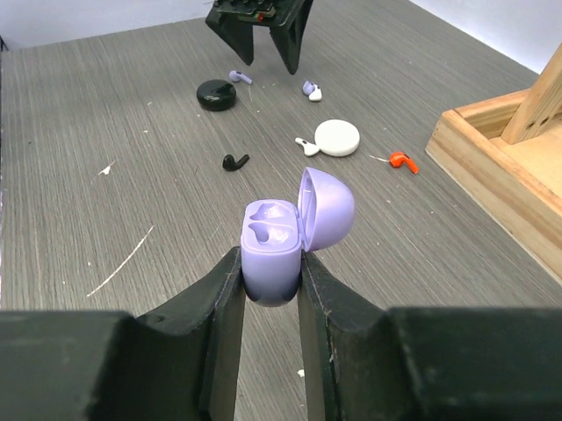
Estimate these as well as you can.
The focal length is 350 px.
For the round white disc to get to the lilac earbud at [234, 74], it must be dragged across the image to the left.
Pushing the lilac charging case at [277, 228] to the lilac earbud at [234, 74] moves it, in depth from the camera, farther
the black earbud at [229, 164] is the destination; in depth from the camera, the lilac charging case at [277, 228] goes farther
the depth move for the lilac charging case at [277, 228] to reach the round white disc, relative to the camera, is farther
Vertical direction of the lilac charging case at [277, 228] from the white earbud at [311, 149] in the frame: down
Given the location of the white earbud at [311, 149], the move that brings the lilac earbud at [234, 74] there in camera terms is 93 millimeters to the right, 117 millimeters down and 87 millimeters back.
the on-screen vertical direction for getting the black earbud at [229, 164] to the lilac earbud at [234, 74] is up
